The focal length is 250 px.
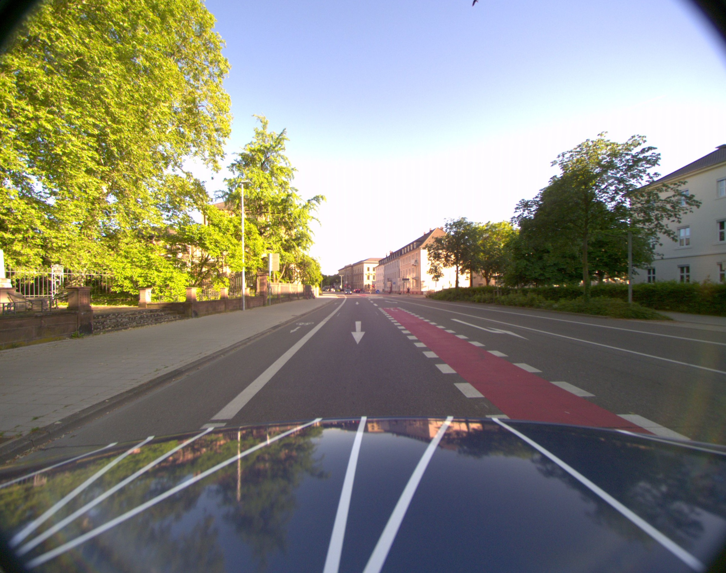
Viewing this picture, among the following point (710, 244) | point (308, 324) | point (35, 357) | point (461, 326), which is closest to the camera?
point (35, 357)

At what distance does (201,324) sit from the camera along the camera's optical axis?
11.3 metres

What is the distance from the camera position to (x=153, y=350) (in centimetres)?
664

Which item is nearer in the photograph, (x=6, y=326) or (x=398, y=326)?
(x=6, y=326)

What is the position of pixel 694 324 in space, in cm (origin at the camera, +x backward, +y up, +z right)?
(-1159, -158, 1500)

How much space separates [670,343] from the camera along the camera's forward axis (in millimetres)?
7249

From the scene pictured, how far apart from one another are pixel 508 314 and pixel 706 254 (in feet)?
89.6

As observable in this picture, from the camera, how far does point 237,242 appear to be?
58.4ft

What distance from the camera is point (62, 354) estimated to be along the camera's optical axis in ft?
19.9

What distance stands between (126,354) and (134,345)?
1.05 m

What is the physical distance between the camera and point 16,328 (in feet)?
20.0

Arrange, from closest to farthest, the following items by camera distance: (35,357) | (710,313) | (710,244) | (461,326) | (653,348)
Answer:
1. (35,357)
2. (653,348)
3. (461,326)
4. (710,313)
5. (710,244)

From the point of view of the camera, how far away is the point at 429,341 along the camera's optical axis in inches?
304

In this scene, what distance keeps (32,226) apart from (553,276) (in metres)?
40.6

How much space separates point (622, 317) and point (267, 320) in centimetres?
1764

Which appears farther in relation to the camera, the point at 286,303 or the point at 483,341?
the point at 286,303

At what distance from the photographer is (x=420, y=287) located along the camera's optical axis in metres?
61.3

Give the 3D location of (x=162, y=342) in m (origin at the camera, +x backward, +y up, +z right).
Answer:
(-7.50, -1.57, -5.94)

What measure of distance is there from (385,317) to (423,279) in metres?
48.4

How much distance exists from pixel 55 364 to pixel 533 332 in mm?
12979

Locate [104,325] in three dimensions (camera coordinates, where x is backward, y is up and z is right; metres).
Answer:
(-8.86, -1.24, -9.03)

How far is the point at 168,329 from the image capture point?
9.83 meters
